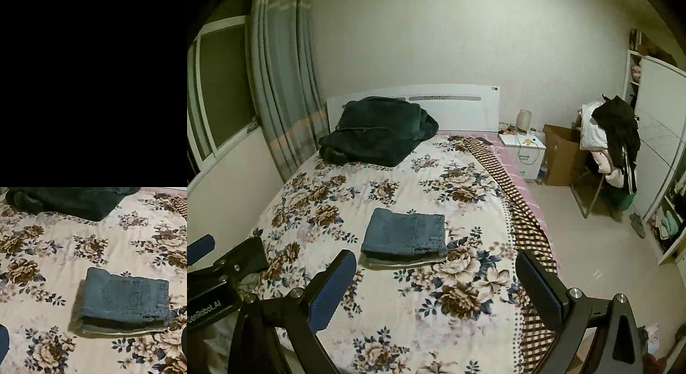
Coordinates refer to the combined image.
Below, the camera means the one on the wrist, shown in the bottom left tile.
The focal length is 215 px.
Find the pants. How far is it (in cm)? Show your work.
Location: (125, 298)
Opposite edges: (79, 299), (170, 309)
Apparent span = sqrt((170 - 79)**2 + (309 - 299)**2) = 92 px
True span ~ 32.6 cm
Distance = focal length * true span / apparent span = 215 * 32.6 / 92 = 76.2 cm
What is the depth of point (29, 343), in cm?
72.8
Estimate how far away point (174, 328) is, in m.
0.74
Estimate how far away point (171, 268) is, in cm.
96.5
